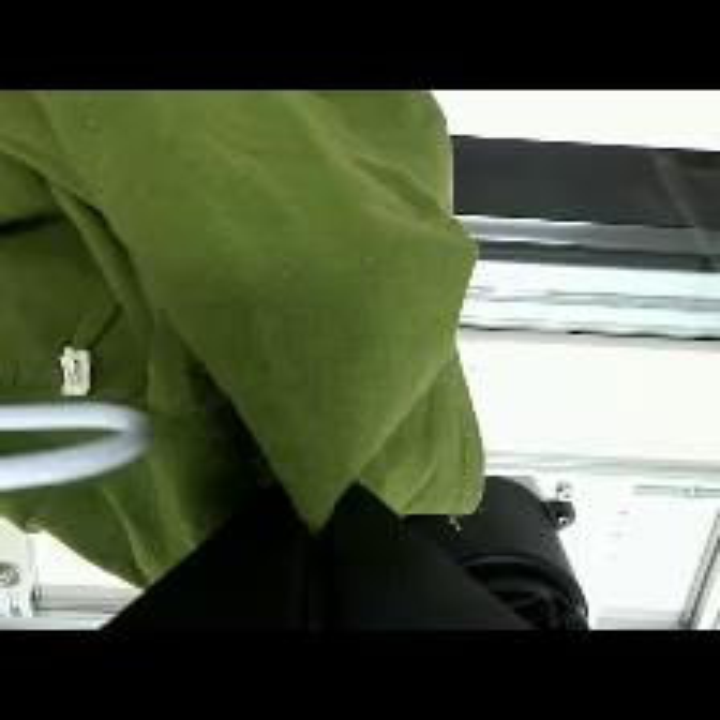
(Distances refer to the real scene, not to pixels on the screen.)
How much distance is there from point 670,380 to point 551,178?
0.473 feet

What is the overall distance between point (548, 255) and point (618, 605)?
0.263m

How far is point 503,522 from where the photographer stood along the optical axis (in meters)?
0.421

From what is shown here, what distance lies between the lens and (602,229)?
15.44 inches

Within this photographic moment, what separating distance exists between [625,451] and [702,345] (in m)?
0.077

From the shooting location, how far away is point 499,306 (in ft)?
1.351

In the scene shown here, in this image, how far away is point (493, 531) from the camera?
0.412 m

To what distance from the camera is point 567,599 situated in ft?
1.294

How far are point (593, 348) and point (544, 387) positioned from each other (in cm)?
3.4

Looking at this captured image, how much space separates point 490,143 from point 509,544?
0.212 metres

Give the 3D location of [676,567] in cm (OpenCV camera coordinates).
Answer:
(24.4, 11.3, 49.6)

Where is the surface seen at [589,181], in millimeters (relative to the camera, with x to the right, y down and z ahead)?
(143, -112, 381)

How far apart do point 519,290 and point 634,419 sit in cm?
11.4

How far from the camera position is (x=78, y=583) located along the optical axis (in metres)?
0.508

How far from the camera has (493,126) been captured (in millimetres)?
370

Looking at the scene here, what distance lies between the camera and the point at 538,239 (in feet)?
1.294

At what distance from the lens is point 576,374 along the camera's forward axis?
0.431 meters

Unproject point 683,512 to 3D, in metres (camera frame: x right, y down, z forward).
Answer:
(0.238, 0.073, 0.475)
